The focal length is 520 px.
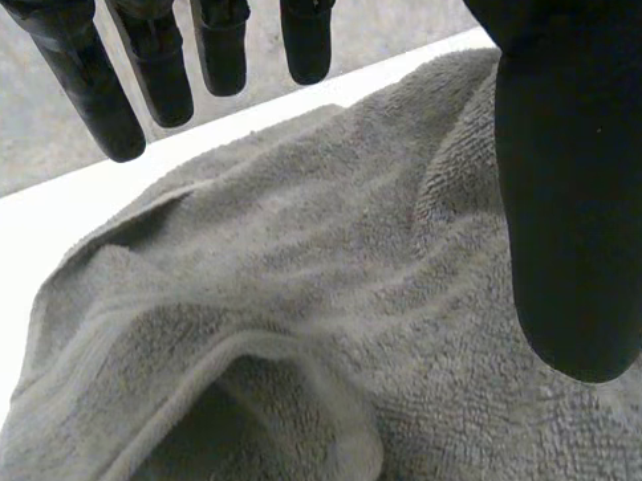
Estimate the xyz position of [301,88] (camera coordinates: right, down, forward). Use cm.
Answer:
(-2.8, -22.0, 76.6)

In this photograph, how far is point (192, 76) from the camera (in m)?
0.683

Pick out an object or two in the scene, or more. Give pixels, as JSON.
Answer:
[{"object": "towel", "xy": [296, 345]}]

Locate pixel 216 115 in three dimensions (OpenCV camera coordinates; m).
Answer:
(-0.141, -0.169, 0.716)

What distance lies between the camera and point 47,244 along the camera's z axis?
47.1 centimetres

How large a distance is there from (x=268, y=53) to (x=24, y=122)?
1.056ft

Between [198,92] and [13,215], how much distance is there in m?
0.275

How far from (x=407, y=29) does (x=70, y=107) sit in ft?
1.708

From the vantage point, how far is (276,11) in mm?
718

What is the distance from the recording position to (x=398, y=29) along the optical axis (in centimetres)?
83.6

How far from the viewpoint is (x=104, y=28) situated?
0.615 m

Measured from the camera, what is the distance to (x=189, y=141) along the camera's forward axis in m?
0.656

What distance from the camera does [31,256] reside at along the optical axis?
0.455m

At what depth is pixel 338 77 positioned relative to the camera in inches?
30.80
